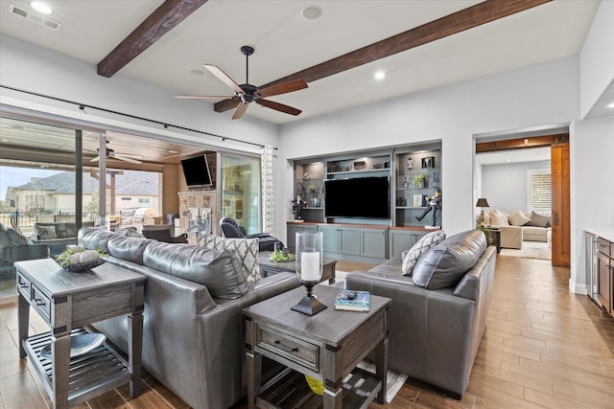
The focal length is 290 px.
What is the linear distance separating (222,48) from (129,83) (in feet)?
6.07

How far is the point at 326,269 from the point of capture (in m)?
3.48

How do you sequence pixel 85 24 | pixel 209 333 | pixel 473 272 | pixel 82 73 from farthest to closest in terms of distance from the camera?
pixel 82 73 > pixel 85 24 > pixel 473 272 > pixel 209 333

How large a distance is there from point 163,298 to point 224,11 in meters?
2.85

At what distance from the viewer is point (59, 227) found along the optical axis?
4.05m

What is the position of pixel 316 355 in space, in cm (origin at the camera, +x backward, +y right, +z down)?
(-132, 4, 68)

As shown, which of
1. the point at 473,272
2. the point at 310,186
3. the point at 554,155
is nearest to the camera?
the point at 473,272

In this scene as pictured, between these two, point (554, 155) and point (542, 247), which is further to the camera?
point (542, 247)

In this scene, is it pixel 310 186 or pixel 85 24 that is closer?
pixel 85 24

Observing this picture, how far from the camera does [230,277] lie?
1723mm

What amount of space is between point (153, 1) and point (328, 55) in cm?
206

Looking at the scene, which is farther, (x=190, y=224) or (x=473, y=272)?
(x=190, y=224)

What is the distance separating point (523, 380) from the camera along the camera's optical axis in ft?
6.63

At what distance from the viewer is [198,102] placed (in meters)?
5.49

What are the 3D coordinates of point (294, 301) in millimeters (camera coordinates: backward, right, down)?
(-1695, -75, 562)

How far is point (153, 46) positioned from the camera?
12.2 feet

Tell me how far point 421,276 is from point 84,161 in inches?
185

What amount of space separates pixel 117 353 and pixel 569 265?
698cm

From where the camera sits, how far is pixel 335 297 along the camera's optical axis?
1.76 metres

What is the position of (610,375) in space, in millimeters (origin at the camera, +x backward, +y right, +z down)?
(-2074, 2156, 1219)

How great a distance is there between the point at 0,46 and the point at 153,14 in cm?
201

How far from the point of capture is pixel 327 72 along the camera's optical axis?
412cm

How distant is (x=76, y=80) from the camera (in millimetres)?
3969
